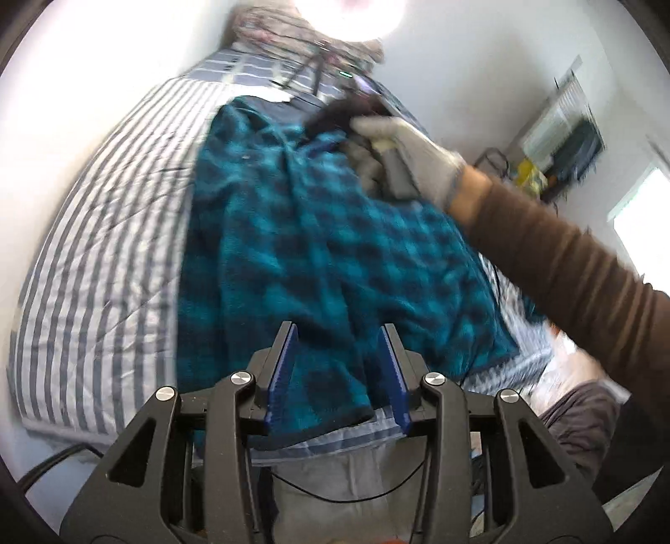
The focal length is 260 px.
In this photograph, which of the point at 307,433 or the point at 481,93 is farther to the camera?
the point at 481,93

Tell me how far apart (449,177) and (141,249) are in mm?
309

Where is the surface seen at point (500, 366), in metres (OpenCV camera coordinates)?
(0.256, 0.157, 0.316)

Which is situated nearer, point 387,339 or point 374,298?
point 387,339

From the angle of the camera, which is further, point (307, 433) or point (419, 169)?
point (419, 169)

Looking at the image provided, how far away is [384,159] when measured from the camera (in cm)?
23.6

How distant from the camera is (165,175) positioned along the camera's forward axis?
0.270m

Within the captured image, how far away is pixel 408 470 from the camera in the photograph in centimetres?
37.2

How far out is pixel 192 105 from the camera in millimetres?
376

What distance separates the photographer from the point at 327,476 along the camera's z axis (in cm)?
31.4

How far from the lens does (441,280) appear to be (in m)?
0.346

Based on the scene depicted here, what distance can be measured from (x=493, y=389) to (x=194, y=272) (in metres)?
0.410

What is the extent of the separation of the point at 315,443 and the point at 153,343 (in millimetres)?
167

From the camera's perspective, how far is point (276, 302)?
218 millimetres

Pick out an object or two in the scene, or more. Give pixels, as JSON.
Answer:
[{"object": "plain white wall", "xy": [84, 84]}, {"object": "grey-and-white striped quilt", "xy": [105, 260]}, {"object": "window", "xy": [641, 209]}]

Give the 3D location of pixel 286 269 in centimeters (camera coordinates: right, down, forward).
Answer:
(-4.7, 0.5, 24.8)

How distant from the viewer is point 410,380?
78 millimetres

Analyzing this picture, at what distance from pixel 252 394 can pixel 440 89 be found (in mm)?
2112
